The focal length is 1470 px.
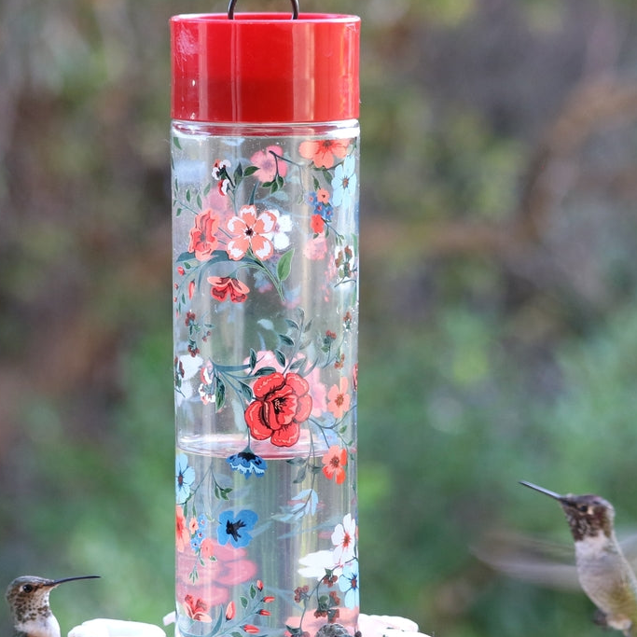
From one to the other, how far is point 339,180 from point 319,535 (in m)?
0.54

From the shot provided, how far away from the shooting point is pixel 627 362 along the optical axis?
6.40 meters

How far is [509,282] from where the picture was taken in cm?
823

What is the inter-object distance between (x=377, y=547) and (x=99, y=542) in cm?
149

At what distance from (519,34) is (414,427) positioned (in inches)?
102

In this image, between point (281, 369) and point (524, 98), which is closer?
point (281, 369)

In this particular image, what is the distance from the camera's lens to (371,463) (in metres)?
6.31

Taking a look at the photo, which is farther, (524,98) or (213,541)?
(524,98)

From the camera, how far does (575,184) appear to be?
25.1ft

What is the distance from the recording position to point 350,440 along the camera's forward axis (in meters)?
2.31

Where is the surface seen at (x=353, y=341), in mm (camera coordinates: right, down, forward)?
(56, 37, 2319)

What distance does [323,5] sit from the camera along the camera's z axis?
19.2 feet

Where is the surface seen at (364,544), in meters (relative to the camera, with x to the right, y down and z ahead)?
(0.18, 0.87, 5.66)

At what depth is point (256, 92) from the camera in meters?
2.05

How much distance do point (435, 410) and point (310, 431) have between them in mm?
4712

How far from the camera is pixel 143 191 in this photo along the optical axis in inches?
265

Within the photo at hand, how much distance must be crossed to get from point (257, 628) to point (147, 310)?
444cm

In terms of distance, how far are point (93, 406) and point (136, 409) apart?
1.35 meters

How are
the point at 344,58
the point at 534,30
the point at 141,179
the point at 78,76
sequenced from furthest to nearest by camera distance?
1. the point at 534,30
2. the point at 141,179
3. the point at 78,76
4. the point at 344,58

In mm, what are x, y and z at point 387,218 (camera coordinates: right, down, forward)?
(325, -471, 6974)

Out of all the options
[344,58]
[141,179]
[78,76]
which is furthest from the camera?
[141,179]

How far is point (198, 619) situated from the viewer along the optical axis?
222 cm
